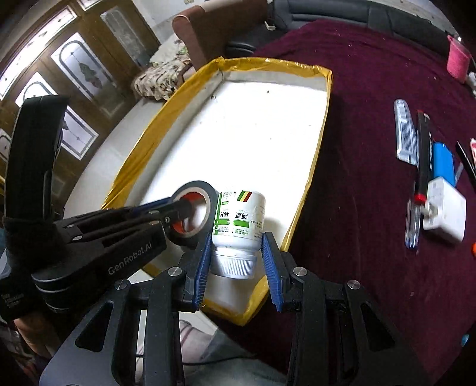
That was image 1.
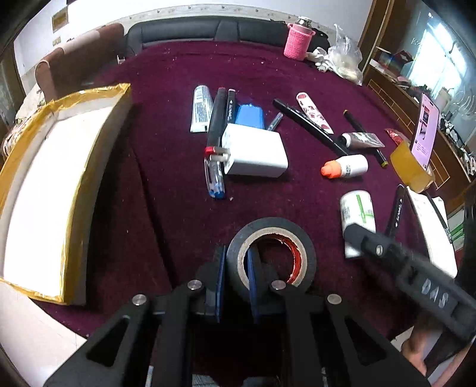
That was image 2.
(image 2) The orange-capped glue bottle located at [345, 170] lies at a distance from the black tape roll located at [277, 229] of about 13.0 centimetres.
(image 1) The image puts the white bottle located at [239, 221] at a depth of 10.8 centimetres.
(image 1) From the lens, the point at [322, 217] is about 14.2 centimetres away.
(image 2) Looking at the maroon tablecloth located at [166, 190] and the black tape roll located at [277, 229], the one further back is the maroon tablecloth.
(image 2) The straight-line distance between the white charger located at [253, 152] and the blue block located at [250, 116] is 8.2 centimetres.
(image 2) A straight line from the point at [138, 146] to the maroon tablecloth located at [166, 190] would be 7.8 centimetres long.
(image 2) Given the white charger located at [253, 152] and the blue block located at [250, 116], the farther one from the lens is the blue block.
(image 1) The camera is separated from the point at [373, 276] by 10.7 centimetres.
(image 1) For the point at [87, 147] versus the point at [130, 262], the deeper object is the point at [87, 147].
